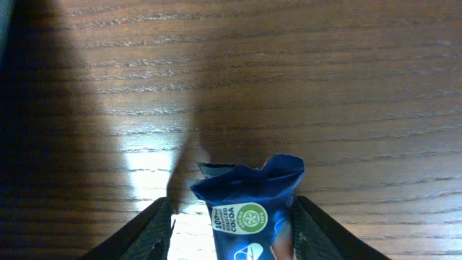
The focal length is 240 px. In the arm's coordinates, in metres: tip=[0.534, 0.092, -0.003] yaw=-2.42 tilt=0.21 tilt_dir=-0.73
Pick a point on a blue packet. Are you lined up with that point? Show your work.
Blue packet: pixel (247, 194)
Where the gripper would land: (228, 214)
Gap right in the image ≈ 0.007 m
Gap up in the image ≈ 0.017 m
Image right, in the arm's axes = (cos(yaw), sin(yaw)) = (cos(-2.42), sin(-2.42)) = (-0.751, -0.661)
Image up, in the arm's axes = (-sin(yaw), cos(yaw)) = (0.661, -0.751)
Move = gap right · image right + gap up · image up = 0.007 · (-0.751, -0.661) + 0.017 · (0.661, -0.751) = (0.006, -0.017) m
New position = tip + move = (0.534, 0.092) + (0.006, -0.017) = (0.540, 0.075) m
Length of the move = √(0.006² + (-0.017)²) = 0.018 m
Lined up (within 0.02 m)? 0.018 < 0.02, so yes
